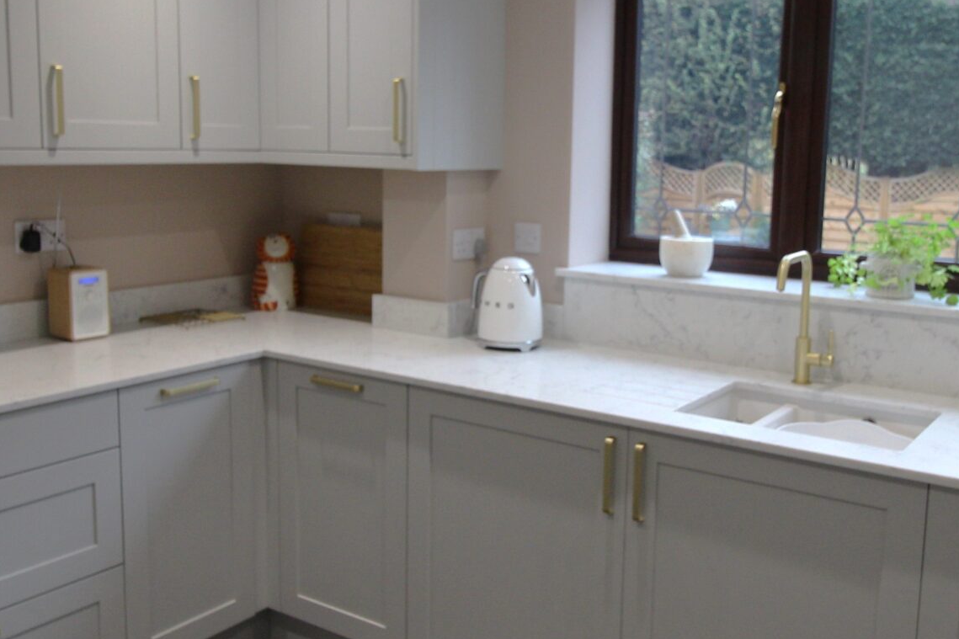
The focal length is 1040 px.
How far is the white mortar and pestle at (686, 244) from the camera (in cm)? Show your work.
Edges: (681, 210), (681, 277)
Actual size: about 19.4 cm
Size in pixels = 277 - 210 = 67 px
Distance = focal length * actual size / size in pixels = 1040 * 19.4 / 67 = 301.1 cm
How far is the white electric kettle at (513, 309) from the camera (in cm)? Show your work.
Edges: (508, 256), (508, 350)
Actual size: about 27.0 cm
Size in pixels = 350 - 256 = 94 px
Distance = focal length * actual size / size in pixels = 1040 * 27.0 / 94 = 298.7 cm
